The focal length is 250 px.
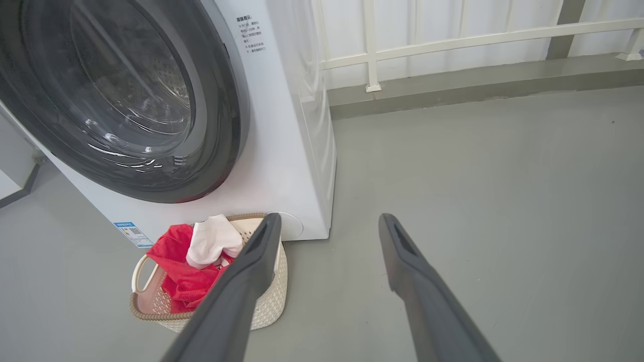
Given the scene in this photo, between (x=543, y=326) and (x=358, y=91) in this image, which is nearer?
(x=543, y=326)

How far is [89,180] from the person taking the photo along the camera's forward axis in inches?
21.25

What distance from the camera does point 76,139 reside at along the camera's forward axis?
18.24 inches

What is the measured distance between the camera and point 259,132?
424 mm

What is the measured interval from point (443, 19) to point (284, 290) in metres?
1.167

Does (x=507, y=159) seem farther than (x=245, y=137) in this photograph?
Yes

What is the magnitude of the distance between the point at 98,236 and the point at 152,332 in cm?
52.2

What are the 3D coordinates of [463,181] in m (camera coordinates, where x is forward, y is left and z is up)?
(0.679, -0.393, -0.004)

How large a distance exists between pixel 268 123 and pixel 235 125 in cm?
5.9

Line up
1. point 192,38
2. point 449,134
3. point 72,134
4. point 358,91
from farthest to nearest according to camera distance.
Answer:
1. point 358,91
2. point 449,134
3. point 72,134
4. point 192,38

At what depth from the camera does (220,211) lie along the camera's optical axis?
562 millimetres

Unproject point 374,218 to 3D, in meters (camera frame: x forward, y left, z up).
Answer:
(0.639, -0.139, -0.100)

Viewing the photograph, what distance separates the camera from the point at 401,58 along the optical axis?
3.834ft

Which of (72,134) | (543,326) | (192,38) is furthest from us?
(72,134)

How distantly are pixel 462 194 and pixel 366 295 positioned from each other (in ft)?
1.212

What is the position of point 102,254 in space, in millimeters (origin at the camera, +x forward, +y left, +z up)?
(750, 678, -231)

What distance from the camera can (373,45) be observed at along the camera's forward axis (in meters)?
1.022

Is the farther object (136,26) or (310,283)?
(310,283)

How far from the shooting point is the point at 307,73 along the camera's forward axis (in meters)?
0.498

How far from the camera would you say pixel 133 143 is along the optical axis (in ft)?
1.630

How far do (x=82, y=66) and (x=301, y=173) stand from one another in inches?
16.80

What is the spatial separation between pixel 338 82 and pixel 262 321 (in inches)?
41.39

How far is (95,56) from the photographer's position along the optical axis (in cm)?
39.9
